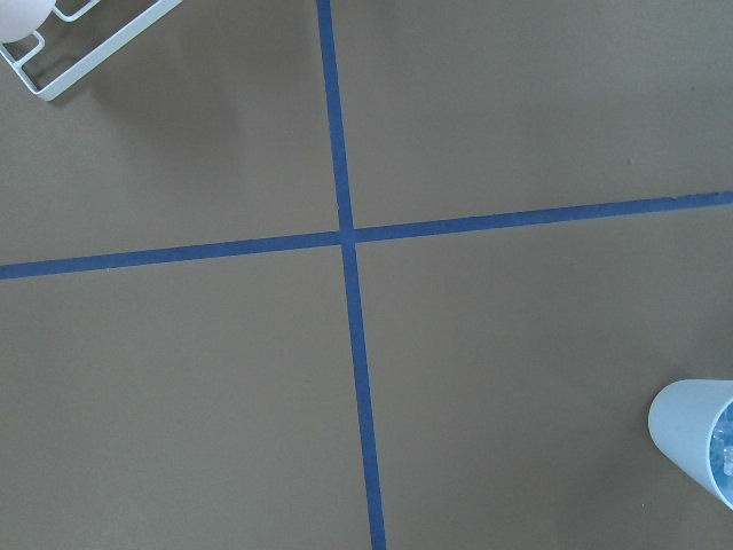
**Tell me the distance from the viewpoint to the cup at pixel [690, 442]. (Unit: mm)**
307

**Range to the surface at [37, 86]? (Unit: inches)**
14.9

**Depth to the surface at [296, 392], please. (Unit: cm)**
37.2

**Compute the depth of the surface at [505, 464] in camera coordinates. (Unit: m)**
0.372

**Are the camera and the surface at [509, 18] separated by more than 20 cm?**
Yes.

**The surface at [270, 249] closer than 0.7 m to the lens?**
Yes.

